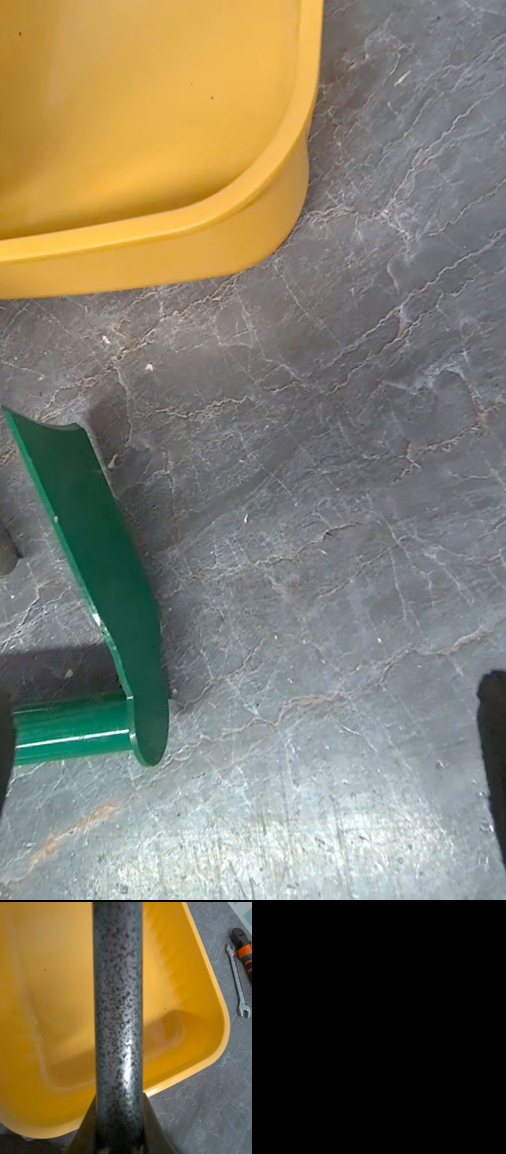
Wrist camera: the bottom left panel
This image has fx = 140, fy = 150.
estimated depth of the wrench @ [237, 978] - 0.28 metres
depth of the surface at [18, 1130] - 0.11 metres
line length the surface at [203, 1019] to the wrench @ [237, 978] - 0.15 metres
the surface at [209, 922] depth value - 0.29 metres
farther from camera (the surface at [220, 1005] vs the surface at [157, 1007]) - The surface at [157, 1007]
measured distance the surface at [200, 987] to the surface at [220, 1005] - 0.03 metres
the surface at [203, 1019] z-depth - 0.20 metres
